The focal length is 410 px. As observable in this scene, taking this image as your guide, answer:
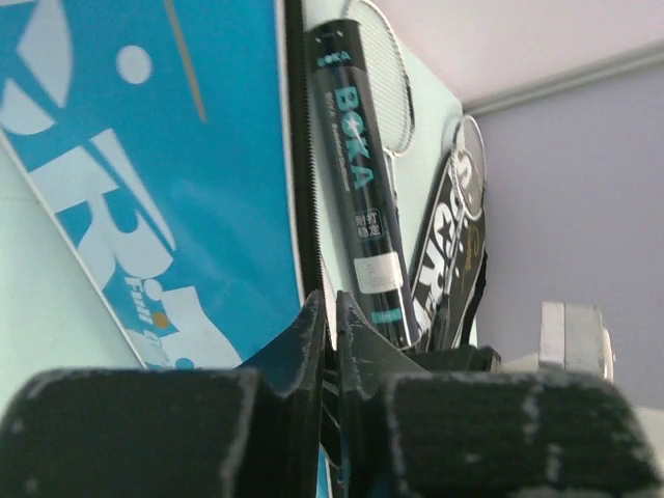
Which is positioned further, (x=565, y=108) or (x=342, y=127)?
(x=565, y=108)

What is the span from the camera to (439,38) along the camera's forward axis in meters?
0.726

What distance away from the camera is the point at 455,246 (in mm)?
782

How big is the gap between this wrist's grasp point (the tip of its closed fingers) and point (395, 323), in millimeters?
355

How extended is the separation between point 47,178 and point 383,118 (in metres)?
0.483

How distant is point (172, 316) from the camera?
0.238 metres

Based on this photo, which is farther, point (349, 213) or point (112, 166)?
point (349, 213)

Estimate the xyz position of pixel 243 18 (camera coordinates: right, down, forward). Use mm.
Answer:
(-34, -86, 147)

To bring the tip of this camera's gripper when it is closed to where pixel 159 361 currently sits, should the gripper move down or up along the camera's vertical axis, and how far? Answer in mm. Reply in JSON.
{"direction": "down", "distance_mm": 56}

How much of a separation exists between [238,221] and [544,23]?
751 millimetres

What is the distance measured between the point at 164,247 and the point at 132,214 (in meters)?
0.026

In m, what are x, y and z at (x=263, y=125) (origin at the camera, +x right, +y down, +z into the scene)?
(-0.029, -0.050, 0.160)

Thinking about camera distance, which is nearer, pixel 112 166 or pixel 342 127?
pixel 112 166

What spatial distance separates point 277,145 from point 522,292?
85.9 centimetres

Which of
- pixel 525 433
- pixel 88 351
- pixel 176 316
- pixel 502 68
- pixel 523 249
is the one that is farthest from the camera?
pixel 523 249

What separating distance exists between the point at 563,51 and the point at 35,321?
3.032 feet

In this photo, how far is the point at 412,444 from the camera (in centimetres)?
3.4

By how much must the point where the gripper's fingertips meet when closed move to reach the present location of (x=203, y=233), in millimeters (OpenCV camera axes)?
(-64, -27, 53)

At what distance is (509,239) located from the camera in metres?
0.920

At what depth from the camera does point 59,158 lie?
22.7 cm

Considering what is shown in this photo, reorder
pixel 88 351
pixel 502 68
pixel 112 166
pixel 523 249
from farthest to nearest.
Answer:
pixel 523 249 → pixel 502 68 → pixel 88 351 → pixel 112 166

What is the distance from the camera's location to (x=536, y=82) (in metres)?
0.879

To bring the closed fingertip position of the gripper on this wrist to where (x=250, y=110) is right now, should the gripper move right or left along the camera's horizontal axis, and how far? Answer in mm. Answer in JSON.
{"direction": "left", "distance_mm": 32}

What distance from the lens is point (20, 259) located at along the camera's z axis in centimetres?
24.5

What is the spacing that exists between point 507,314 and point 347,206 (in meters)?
0.593

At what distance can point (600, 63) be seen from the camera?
2.656 feet

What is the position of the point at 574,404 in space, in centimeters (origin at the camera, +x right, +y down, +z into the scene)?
(2.0, 1.2, 3.3)
